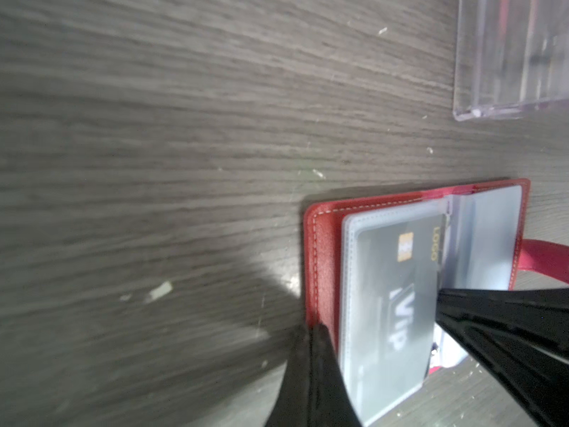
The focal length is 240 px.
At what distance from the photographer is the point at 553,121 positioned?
145 mm

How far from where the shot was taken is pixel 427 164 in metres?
0.106

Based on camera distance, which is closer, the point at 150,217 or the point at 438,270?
the point at 150,217

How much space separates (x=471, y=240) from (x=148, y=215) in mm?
147

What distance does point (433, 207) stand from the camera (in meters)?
0.104

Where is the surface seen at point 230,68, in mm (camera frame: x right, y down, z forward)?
(-15, -39, 70)

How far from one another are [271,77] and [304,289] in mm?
72

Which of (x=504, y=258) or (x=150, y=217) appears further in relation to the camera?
(x=504, y=258)

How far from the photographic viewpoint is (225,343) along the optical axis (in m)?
0.087

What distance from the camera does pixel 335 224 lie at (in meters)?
0.091

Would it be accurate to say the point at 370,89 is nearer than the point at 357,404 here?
Yes

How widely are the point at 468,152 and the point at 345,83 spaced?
0.083 meters

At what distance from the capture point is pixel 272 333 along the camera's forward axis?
3.67 inches

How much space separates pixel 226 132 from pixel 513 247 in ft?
0.590

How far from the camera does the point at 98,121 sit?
0.062 meters

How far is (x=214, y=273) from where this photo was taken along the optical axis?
80 mm

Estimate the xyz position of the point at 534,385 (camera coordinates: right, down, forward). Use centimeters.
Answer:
(10.1, 6.5, 9.0)

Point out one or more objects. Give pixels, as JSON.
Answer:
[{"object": "clear acrylic box", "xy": [536, 62]}]
